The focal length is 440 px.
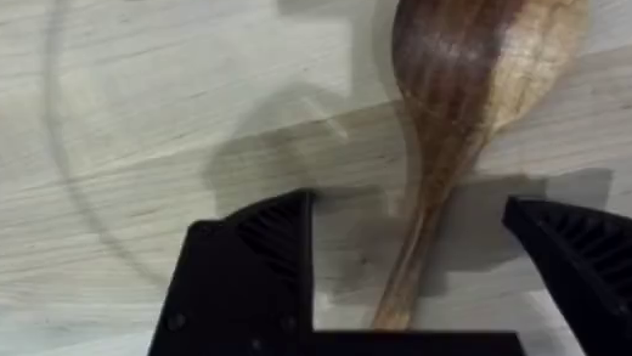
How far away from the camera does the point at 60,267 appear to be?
22.8 cm

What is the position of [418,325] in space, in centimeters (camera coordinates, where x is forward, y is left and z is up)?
(23.3, -5.4, -7.7)

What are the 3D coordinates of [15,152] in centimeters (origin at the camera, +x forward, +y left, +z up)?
(20.7, 14.1, 1.2)

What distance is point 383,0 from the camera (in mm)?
180

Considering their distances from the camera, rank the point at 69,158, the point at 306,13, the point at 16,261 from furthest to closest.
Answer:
the point at 16,261 > the point at 69,158 > the point at 306,13

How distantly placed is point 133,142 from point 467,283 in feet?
0.578

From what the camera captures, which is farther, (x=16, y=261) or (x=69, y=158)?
(x=16, y=261)

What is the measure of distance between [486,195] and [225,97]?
0.128 meters

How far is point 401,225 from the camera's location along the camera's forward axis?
8.41 inches

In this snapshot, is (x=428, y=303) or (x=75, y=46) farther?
(x=428, y=303)

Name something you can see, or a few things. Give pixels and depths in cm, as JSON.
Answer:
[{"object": "spoon", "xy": [461, 112], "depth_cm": 18.4}]

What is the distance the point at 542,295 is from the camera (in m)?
0.225

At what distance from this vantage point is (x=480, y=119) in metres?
0.184

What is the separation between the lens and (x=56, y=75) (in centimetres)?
19.4

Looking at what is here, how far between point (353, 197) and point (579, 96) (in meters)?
0.107

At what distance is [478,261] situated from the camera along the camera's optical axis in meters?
0.219

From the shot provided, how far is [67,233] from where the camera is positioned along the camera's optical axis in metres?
0.221

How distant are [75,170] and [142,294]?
0.238ft
